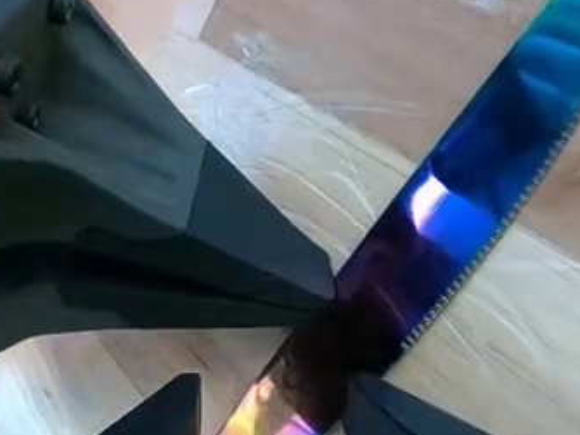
(1) Does the serrated blade seen at <444, 222> lie closer than 6 centimetres to the tips of the claw?
Solution: Yes
